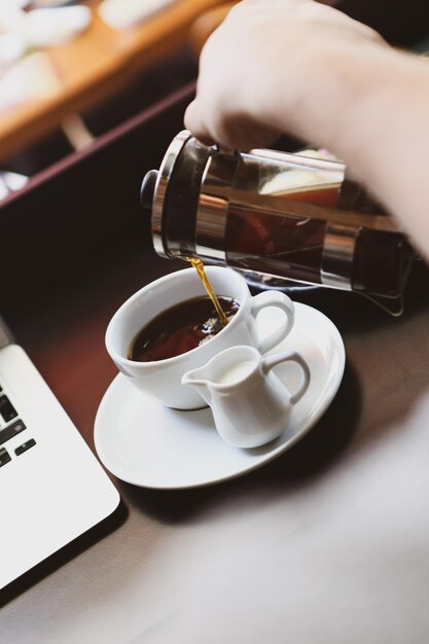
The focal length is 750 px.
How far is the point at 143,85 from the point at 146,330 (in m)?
0.87

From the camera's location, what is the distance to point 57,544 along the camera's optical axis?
0.65m

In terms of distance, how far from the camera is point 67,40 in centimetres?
147

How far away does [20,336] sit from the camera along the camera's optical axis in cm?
94

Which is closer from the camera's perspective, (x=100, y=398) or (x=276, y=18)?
(x=276, y=18)

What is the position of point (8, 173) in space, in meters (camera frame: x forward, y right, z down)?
(1.29, -0.35, -0.26)

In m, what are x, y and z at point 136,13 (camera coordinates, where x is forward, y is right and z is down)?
(1.46, -0.15, -0.60)

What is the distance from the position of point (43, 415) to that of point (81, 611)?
0.23 metres

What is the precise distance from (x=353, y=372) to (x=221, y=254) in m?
0.19

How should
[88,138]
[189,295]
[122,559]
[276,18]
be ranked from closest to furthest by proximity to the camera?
1. [276,18]
2. [122,559]
3. [189,295]
4. [88,138]

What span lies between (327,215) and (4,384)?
1.55ft

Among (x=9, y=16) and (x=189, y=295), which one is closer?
(x=189, y=295)

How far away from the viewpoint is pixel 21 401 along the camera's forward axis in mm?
811

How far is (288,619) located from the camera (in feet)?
1.77

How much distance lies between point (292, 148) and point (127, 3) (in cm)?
68

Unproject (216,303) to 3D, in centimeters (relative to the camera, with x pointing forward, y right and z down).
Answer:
(72, 0, -2)

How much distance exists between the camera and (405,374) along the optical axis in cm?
67

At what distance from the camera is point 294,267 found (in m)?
0.56

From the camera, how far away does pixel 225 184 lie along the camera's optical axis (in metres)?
0.56

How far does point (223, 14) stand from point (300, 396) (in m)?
0.95

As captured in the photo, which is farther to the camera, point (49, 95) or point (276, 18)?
point (49, 95)

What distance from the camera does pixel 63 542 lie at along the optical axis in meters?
0.65

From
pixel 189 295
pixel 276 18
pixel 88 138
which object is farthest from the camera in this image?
pixel 88 138
